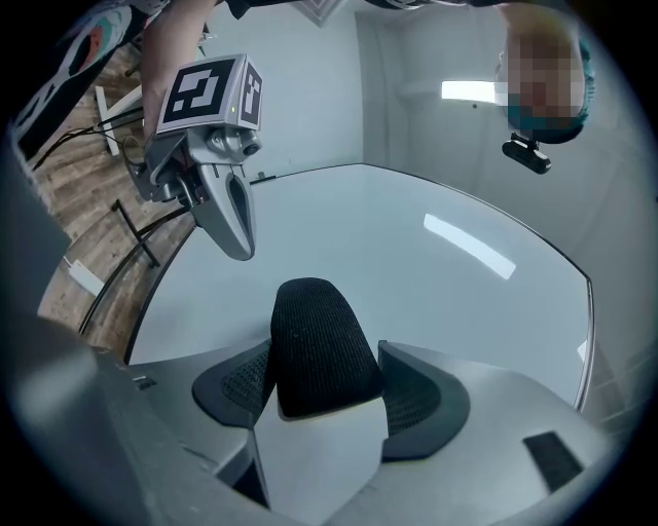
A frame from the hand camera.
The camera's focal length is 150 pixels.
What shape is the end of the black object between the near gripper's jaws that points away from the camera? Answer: It is rounded, like a dome.
How long would a straight line from the whiteboard at 431,267 to pixel 303,138 be? Answer: about 2019 mm
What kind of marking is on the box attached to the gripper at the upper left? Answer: It has black and white square-patterned markers that look like coded tags.
Would you say pixel 400,328 or pixel 385,133 is farther from the camera? Answer: pixel 385,133
The whiteboard at 431,267 is less than 400 mm from camera, true? Answer yes or no. Answer: yes
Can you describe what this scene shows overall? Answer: A wide, round fisheye view looks out over a glossy white surface with a thin dark edge, and a black ribbed object sits between the jaws of the near gripper. Another gripper is held over the surface at the upper left, next to a bare arm. A person whose face is blurred appears upside down at the upper right, and a wood-look floor with cables shows on the left.
